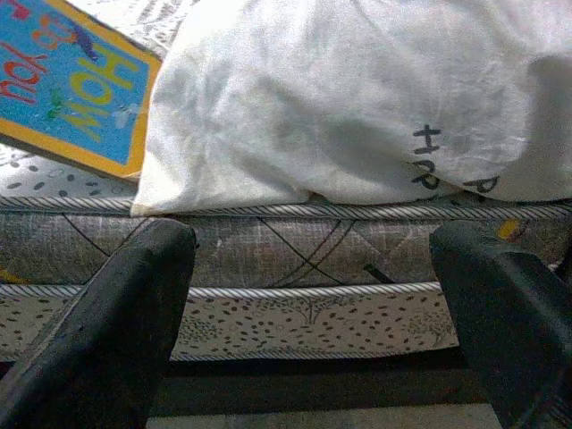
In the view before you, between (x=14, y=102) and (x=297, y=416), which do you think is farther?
(x=297, y=416)

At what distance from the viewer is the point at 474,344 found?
8.3 cm

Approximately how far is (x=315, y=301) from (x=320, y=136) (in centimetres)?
14.1

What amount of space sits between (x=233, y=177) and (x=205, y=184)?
2.0cm

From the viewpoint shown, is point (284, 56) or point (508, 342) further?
point (284, 56)

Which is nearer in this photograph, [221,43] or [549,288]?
[549,288]

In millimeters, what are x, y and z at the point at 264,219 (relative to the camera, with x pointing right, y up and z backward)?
(-16, -5, -263)

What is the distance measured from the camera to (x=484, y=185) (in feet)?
0.796

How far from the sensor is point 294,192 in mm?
252

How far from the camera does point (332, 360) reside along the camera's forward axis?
0.406m

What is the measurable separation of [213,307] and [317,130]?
0.571ft

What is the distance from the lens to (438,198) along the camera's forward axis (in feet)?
0.904

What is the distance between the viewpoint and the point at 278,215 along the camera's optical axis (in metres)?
0.261

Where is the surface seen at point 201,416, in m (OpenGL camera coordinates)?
(-0.127, -0.302, -0.543)

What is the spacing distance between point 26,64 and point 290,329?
0.944 feet

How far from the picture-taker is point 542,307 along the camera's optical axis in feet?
0.204

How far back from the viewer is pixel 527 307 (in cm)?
6.4

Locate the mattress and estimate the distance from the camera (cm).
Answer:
[295,241], 27.0 cm
